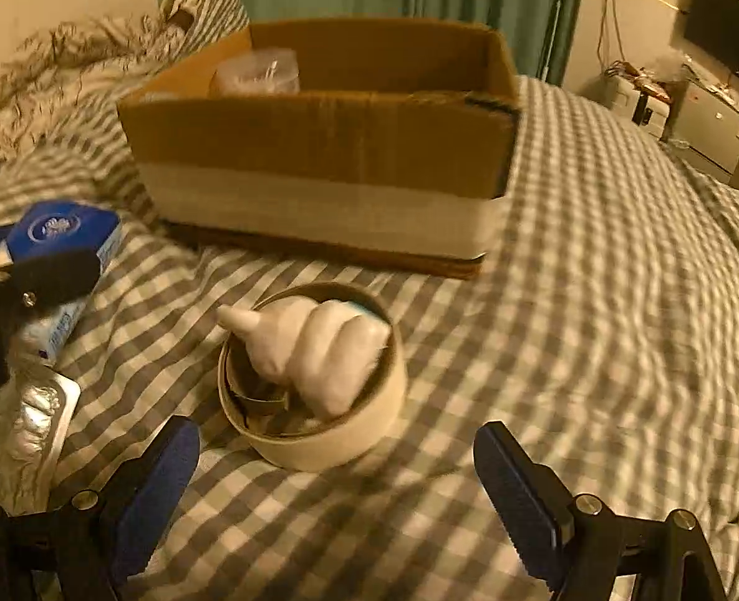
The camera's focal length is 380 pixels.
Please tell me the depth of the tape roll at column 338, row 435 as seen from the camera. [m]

Approximately 0.134 m.

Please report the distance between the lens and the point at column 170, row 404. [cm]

Approximately 16.8 cm.

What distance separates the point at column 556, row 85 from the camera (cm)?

Approximately 168.8 cm.

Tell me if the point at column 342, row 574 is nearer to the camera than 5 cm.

No.

